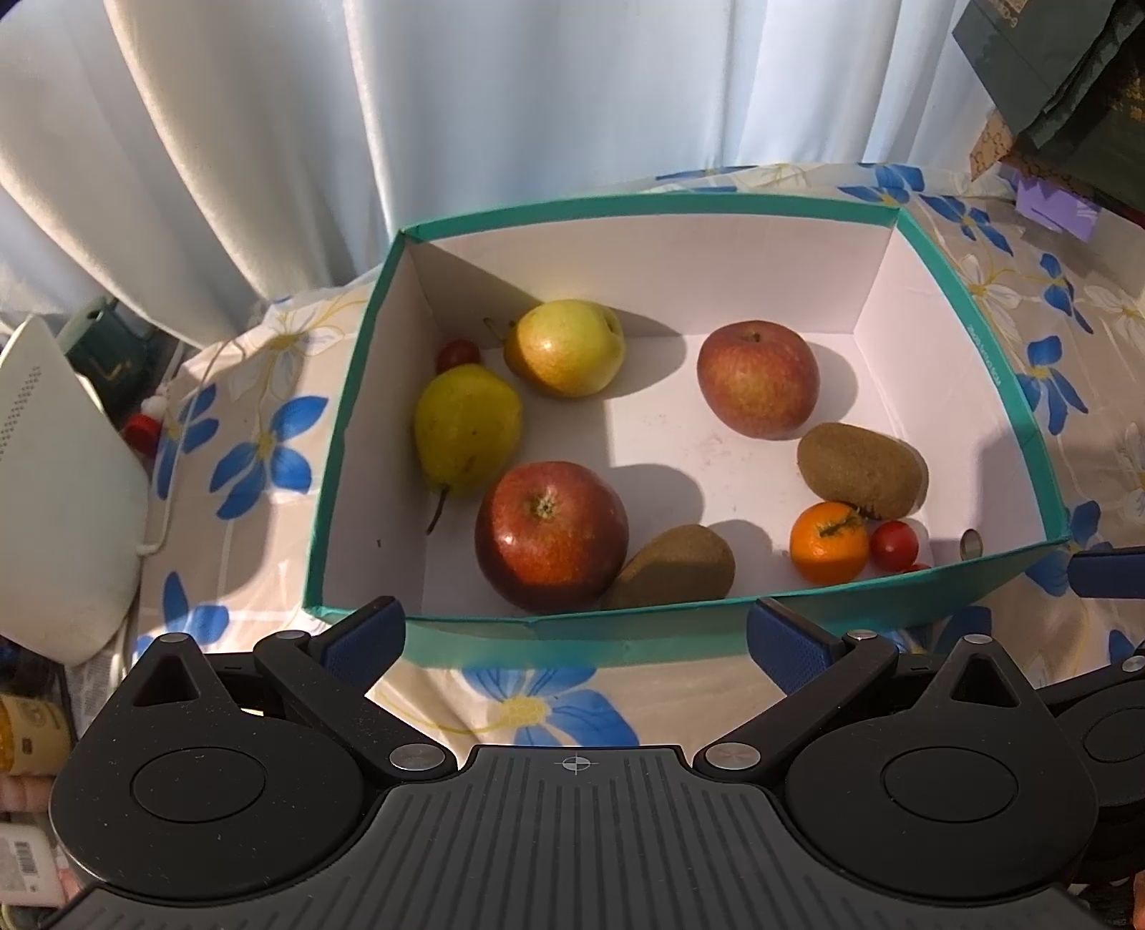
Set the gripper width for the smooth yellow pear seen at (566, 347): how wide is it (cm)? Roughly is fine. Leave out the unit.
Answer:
6
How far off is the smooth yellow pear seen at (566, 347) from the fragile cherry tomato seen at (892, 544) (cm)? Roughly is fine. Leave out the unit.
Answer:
20
